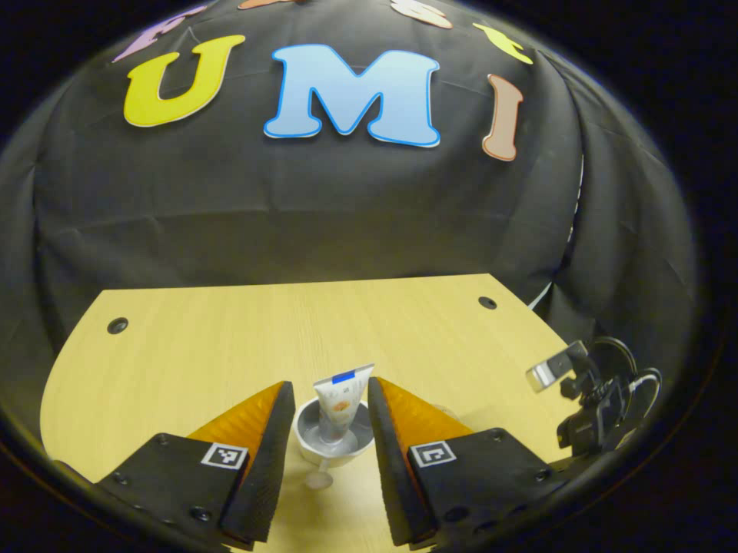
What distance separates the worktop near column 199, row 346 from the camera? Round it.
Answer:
34 cm
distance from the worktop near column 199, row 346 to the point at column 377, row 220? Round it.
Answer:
50 cm
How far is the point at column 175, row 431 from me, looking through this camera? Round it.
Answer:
18 cm
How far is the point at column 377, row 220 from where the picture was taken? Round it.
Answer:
58 cm
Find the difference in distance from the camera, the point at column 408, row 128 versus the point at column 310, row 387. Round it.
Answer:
14 cm
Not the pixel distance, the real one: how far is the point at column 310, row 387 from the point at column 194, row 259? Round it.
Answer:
46 cm
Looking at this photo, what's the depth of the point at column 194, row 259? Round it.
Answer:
50 cm
